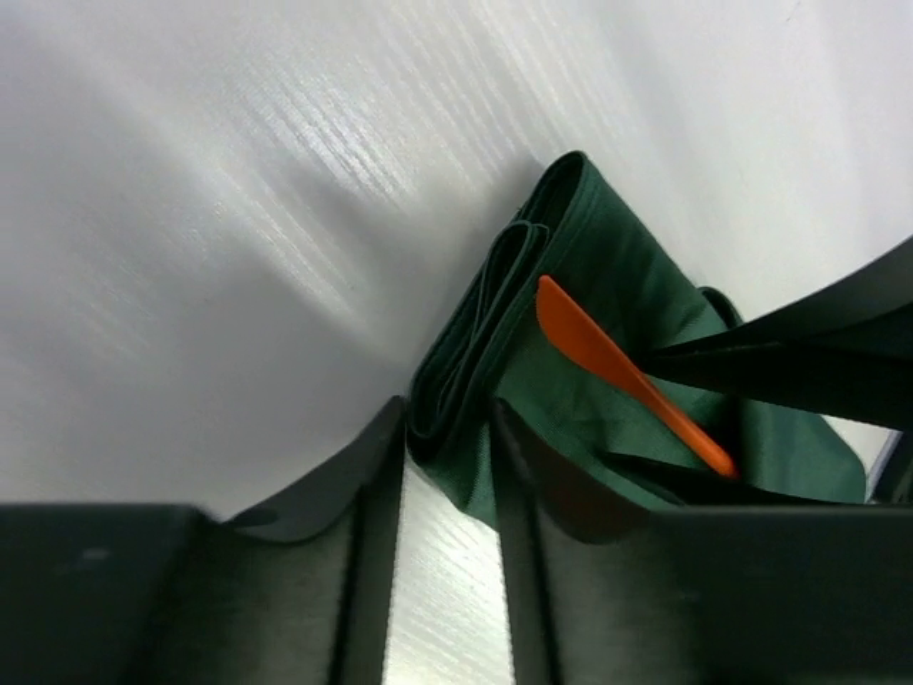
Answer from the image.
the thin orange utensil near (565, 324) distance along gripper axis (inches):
1
